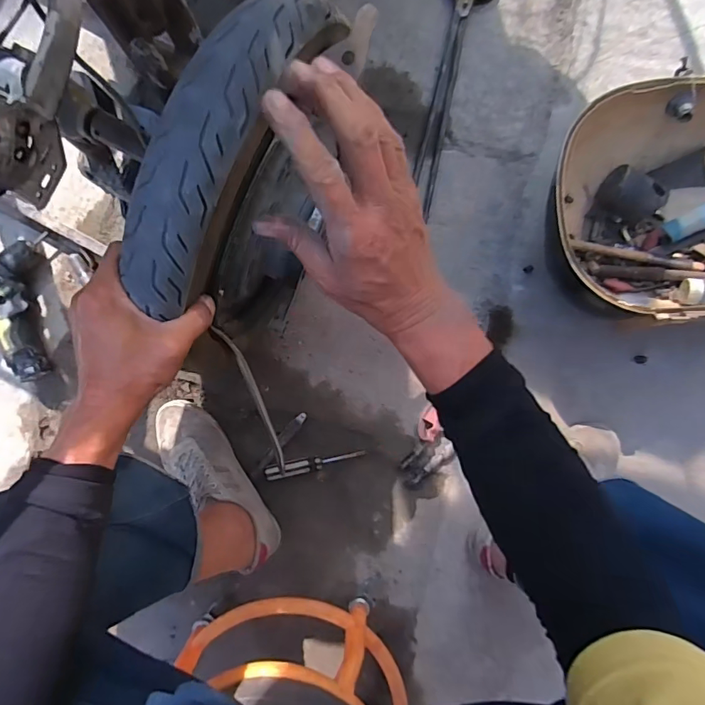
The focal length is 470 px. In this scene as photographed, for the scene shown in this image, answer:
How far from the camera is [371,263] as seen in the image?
0.297 meters

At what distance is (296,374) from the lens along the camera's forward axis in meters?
0.741

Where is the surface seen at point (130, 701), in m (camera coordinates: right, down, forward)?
(-0.177, 0.278, 0.373)

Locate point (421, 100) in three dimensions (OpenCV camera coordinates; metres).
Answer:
(0.112, -0.412, 0.763)

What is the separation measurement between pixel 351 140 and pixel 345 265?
0.073 metres

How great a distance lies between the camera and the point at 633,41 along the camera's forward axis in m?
0.756

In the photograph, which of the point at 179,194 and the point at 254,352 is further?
the point at 254,352

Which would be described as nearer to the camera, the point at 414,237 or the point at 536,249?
the point at 414,237

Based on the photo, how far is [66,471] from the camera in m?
0.332

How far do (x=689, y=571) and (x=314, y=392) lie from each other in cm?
50.0

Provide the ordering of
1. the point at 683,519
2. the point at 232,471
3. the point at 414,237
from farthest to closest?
the point at 232,471 → the point at 683,519 → the point at 414,237

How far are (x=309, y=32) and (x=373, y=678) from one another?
2.788 feet

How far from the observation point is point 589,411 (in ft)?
2.399

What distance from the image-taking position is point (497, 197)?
2.482ft

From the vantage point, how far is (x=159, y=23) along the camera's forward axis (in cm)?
37.2

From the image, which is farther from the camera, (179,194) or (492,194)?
(492,194)

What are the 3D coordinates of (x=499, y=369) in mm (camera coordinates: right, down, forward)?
(105, 12, 335)

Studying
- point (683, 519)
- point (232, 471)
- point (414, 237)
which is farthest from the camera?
point (232, 471)

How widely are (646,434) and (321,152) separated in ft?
2.357

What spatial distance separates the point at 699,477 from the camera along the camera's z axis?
74.2 centimetres

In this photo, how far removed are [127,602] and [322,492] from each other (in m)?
0.319

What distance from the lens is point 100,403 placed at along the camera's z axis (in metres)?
0.352

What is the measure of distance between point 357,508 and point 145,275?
51.9 cm
